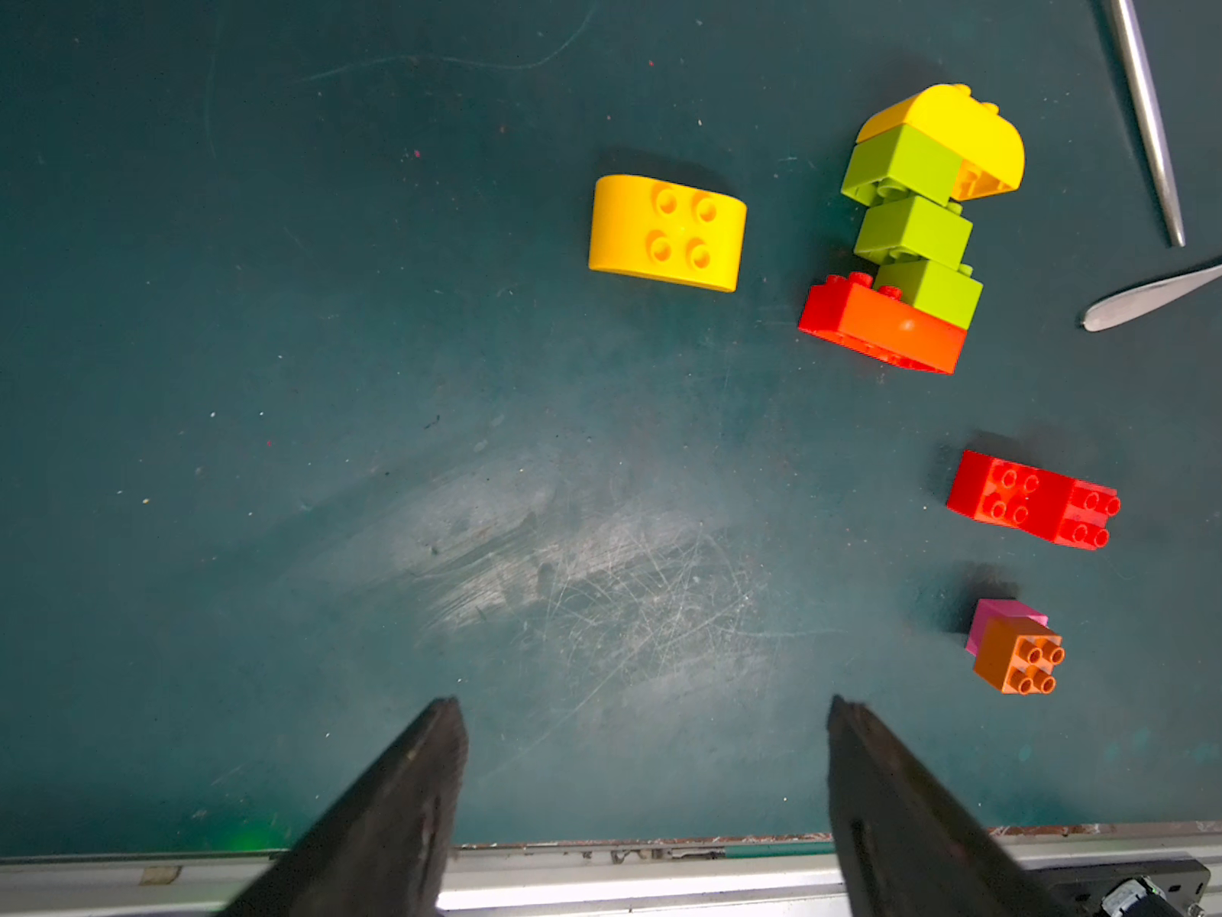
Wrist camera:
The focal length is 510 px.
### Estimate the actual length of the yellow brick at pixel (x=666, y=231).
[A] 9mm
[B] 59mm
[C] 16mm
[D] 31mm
B

